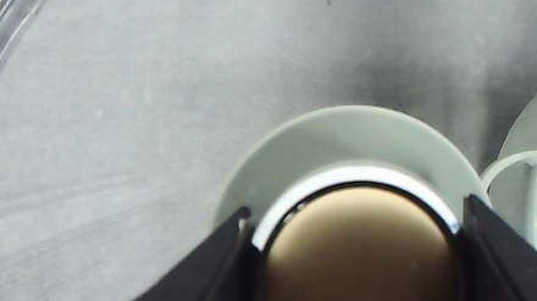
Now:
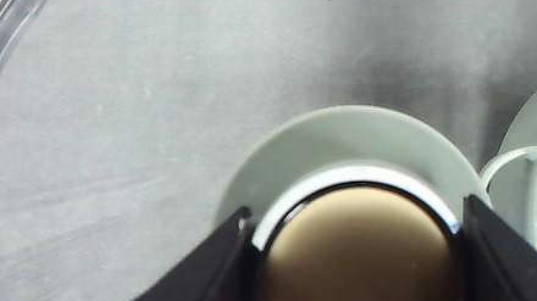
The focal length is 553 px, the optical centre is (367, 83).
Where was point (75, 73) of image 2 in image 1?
[75, 78]
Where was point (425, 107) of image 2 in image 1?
[425, 112]
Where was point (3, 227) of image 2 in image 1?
[2, 232]
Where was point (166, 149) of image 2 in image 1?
[166, 154]
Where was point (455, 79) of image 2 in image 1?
[455, 84]
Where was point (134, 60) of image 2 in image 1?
[134, 65]
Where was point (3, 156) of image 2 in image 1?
[3, 161]
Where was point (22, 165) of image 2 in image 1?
[22, 170]
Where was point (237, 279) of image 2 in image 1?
on the gripper
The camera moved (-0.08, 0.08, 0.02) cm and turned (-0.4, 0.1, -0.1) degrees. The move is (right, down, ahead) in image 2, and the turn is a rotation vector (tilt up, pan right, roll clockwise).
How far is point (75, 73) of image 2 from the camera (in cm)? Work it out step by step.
Same point in image 1: (75, 78)
Lens distortion: small
Corrected for the turn = (75, 78) rotated by (0.4, -0.1, 0.1) degrees = (74, 74)
Parallax in x = 74 - 75 = -1 px, too small to triangulate
Estimated depth ~ 41.9 cm
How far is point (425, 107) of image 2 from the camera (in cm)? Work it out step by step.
Same point in image 1: (425, 112)
Lens distortion: small
Corrected for the turn = (425, 112) rotated by (0.4, -0.1, 0.1) degrees = (424, 108)
Parallax in x = 424 - 425 = -1 px, too small to triangulate
Estimated depth ~ 42.0 cm
